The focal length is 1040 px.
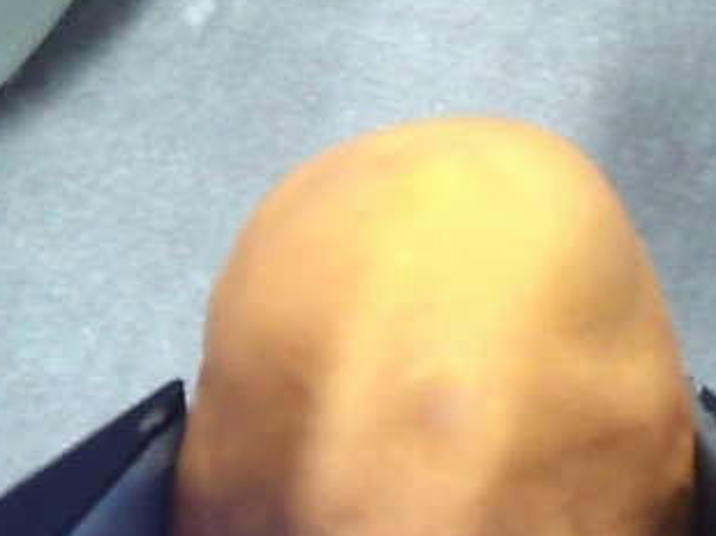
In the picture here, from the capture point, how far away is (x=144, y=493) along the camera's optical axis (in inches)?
5.00

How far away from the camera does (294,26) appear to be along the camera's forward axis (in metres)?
0.286

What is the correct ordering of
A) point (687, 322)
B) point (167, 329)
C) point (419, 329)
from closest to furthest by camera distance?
point (419, 329) < point (687, 322) < point (167, 329)

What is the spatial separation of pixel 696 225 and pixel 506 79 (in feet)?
0.208

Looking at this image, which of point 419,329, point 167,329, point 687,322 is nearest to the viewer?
point 419,329

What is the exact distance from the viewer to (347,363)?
0.106 meters

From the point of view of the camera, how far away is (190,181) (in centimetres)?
28.8

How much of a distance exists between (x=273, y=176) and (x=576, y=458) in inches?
7.33

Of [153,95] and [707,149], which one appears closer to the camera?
[707,149]

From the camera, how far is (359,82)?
283 millimetres

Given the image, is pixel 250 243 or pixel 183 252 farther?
pixel 183 252

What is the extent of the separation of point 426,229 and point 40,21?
0.183 m

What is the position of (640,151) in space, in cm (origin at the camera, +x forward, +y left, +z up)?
(27.0, -7.5, 3.1)

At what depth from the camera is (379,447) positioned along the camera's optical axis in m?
0.104

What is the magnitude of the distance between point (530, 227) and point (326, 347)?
2.5 centimetres

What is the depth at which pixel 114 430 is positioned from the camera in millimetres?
134

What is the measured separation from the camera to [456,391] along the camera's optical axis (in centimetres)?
10.4

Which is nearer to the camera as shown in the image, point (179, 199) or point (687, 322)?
point (687, 322)

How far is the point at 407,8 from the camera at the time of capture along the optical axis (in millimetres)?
282

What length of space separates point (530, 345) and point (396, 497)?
0.020 meters

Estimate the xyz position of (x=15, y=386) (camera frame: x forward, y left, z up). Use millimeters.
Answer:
(292, 92, -32)

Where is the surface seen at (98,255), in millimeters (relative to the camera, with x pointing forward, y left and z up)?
(291, 71, 4)

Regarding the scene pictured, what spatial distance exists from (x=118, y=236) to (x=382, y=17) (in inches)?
3.70
